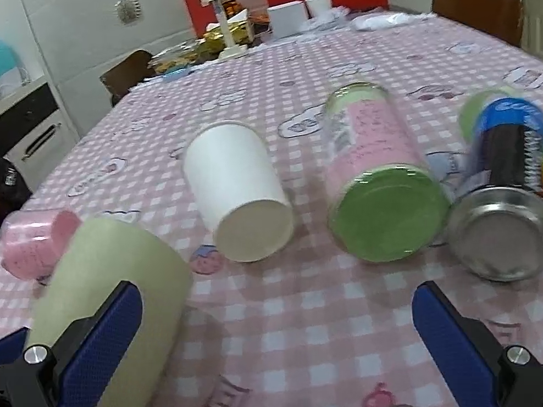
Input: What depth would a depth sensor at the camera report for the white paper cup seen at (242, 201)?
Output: ~0.193 metres
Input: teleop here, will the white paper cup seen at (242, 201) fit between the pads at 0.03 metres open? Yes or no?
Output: no
